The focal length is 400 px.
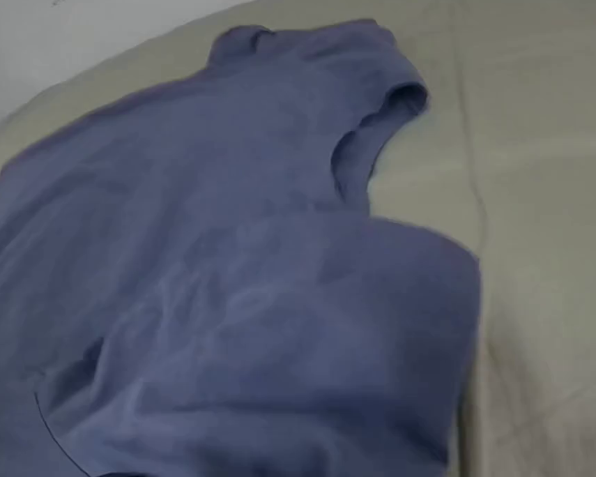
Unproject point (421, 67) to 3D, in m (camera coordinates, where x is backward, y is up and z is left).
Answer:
(-0.361, 0.173, -0.114)

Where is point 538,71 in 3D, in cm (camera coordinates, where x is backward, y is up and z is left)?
(-29.8, 16.2, -20.9)

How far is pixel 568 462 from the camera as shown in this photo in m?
0.108

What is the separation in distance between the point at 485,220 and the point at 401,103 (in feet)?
0.503

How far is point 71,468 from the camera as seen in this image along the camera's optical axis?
0.699 ft

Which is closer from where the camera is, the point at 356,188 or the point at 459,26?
the point at 356,188

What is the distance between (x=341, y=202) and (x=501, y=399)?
15.2cm

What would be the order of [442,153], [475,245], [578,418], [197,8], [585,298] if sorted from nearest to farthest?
[578,418] < [585,298] < [475,245] < [442,153] < [197,8]

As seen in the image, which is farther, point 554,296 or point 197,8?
point 197,8

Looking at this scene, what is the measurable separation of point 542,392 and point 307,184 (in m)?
0.188

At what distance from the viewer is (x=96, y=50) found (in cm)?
88.3

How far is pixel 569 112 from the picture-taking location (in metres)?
0.243

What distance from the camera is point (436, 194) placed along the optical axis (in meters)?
0.225

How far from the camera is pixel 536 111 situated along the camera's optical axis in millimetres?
256

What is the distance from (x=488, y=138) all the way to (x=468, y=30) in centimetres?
25.7

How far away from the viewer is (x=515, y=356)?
0.465ft

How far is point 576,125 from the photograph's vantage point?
0.231 metres

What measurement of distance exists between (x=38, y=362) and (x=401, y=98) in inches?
13.65

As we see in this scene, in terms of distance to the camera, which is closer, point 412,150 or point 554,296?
point 554,296

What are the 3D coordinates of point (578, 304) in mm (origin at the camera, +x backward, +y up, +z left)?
(-145, -27, -126)

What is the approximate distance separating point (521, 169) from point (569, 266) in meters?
0.081

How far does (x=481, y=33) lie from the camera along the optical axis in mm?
394

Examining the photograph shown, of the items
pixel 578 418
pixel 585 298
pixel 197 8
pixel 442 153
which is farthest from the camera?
pixel 197 8
